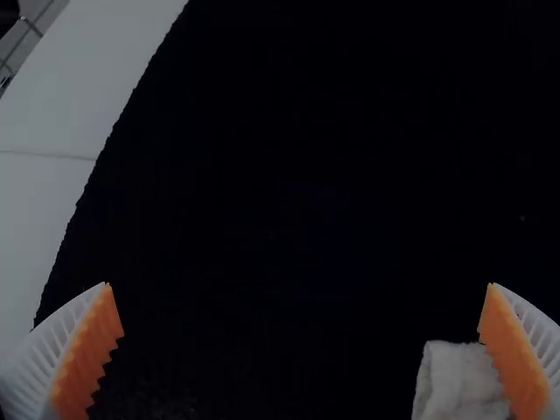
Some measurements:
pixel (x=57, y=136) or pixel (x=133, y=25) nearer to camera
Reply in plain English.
It's pixel (x=57, y=136).
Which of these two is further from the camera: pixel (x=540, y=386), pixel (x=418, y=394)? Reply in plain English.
pixel (x=418, y=394)
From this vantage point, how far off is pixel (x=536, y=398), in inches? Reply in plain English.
Roughly 3.3 inches.
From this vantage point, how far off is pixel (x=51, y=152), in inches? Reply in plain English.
14.2 inches or so.
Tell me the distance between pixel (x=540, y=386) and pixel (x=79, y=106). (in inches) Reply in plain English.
Just about 16.5 inches.
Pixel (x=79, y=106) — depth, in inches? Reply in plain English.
15.2 inches from the camera.
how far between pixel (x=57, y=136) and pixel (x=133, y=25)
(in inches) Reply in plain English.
Roughly 6.1 inches.
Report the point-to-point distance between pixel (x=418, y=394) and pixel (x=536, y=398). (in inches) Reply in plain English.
I get 6.9 inches.
